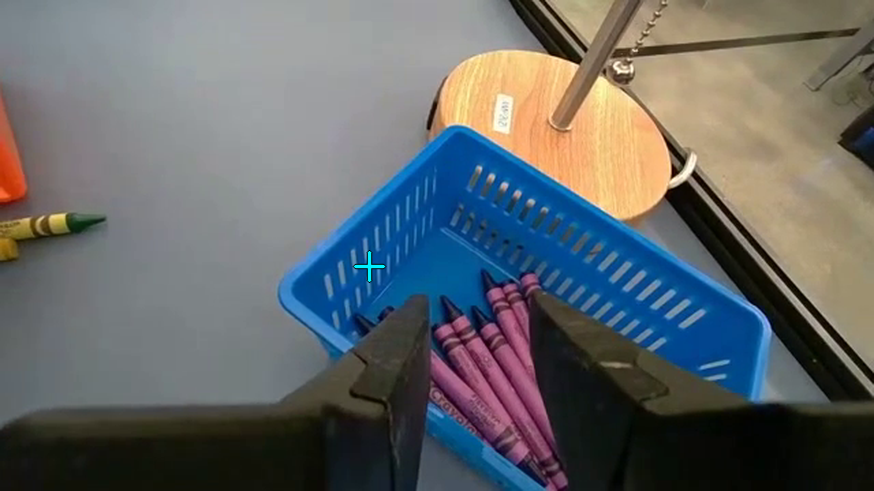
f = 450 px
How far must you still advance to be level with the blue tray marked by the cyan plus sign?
7.1 centimeters.
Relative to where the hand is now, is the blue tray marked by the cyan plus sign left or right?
Left.
